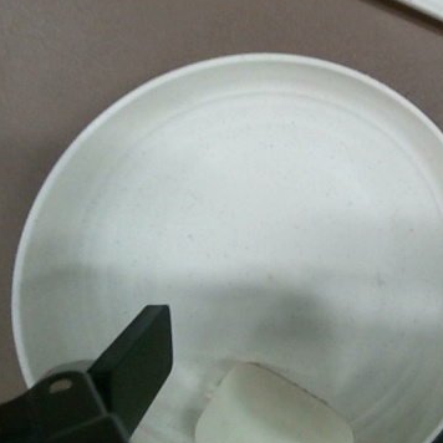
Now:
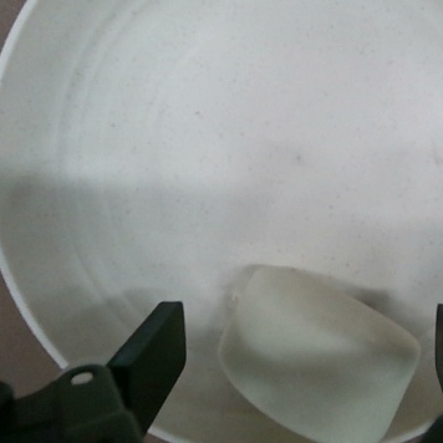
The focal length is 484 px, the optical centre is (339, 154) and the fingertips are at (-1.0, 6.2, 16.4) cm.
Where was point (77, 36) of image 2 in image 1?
[96, 173]
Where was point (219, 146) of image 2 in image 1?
[206, 264]
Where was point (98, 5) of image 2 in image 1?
[117, 149]
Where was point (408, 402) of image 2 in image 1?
out of view
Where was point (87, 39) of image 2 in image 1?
[104, 174]
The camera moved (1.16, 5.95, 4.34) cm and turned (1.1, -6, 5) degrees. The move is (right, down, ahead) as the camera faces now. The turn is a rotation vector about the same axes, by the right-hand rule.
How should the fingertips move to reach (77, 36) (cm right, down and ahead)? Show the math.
Match in image 1: (96, 173)
Lens distortion: small
Corrected for the turn = (96, 173) rotated by (-1.1, 6, -5) degrees = (159, 199)
Shift in y = 199 - 36 = 163 px
Pixels from centre = 199 - 154 = 45 px
Depth = (focal length * move down - pixels from centre * move ahead) / shift = (484 * 5.95 - 45 * 4.34) / 163 = (2879.8 - 195.3) / 163 = 2684.5 / 163 = 16.5 cm
Right of the camera = (x - centre x) * depth / focal length = (77 - 339) * 16.5 / 484 = -8.9 cm
Down from the camera = (y - centre y) * depth / focal length = (36 - 154) * 16.5 / 484 = -4.0 cm
From the fingertips = (right, down, depth) - fingertips = (-8.9, -4.0, 16.5) - (-1.0, 6.2, 16.4) = (-7.9, -10.2, 0.1) cm
Between the fingers? no
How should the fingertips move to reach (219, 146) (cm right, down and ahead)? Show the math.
Match in image 1: (206, 264)
Lens distortion: small
Corrected for the turn = (206, 264) rotated by (-1.1, 6, -5) degrees = (269, 280)
Shift in y = 280 - 146 = 134 px
Pixels from centre = 280 - 154 = 126 px
Depth = (focal length * move down - pixels from centre * move ahead) / shift = (484 * 5.95 - 126 * 4.34) / 134 = (2879.8 - 546.84) / 134 = 2332.96 / 134 = 17.4 cm
Right of the camera = (x - centre x) * depth / focal length = (219 - 339) * 17.4 / 484 = -4.3 cm
Down from the camera = (y - centre y) * depth / focal length = (146 - 154) * 17.4 / 484 = -0.3 cm
From the fingertips = (right, down, depth) - fingertips = (-4.3, -0.3, 17.4) - (-1.0, 6.2, 16.4) = (-3.3, -6.5, 1.0) cm
Between the fingers? no
